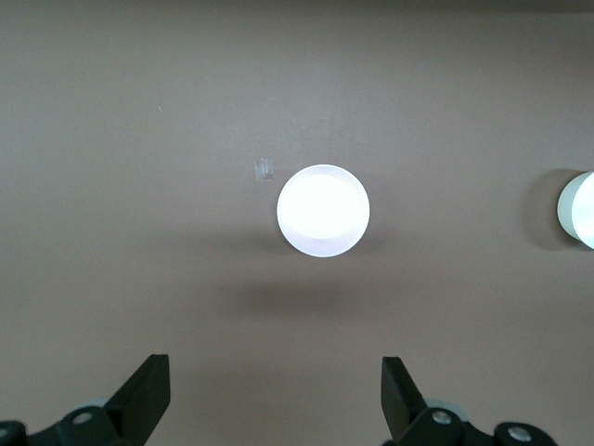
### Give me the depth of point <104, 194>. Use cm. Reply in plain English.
Depth: 49.5 cm.

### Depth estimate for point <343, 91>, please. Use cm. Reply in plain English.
That's 48.5 cm.

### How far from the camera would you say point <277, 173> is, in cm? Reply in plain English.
Point <277, 173> sits about 49.8 cm away.

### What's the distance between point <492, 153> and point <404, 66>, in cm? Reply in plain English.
Around 17.3 cm, point to point.

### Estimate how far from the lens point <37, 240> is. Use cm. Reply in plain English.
Its depth is about 50.2 cm.

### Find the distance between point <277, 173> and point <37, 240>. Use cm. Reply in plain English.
Estimated: 35.0 cm.

